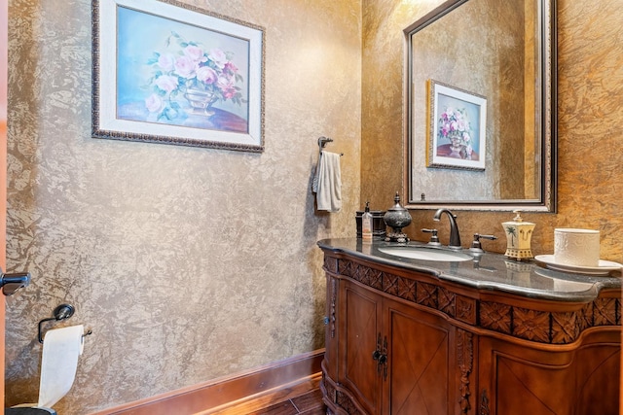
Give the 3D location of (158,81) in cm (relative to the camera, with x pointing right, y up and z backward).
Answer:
(-79, 65, -145)

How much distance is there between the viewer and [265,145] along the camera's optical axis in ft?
5.67

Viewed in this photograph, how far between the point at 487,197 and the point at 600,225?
1.34 ft

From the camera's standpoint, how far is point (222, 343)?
1619 millimetres

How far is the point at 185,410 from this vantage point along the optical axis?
4.99 ft

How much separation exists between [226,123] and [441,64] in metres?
1.27

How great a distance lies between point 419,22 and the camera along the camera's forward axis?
1.66 m

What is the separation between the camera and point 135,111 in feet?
4.61

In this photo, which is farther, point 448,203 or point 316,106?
point 316,106

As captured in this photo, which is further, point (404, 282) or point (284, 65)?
point (284, 65)

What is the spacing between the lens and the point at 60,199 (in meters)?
1.28

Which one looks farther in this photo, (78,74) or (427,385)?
(78,74)

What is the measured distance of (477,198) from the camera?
1.39 m

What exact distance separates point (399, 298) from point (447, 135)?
1.01m

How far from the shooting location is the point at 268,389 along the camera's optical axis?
1.74 metres

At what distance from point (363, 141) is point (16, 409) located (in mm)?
2238

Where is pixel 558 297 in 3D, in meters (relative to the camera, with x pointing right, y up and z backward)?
(0.60, -0.22, -0.68)

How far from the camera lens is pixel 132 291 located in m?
1.42

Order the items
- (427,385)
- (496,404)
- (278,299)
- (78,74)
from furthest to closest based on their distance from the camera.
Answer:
(278,299) → (78,74) → (427,385) → (496,404)

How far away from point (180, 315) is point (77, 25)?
1496mm

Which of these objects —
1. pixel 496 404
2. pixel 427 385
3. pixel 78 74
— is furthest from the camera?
pixel 78 74

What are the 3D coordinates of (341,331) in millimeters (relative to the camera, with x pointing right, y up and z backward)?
(152, -637, -1436)

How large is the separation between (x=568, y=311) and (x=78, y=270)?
1845 millimetres
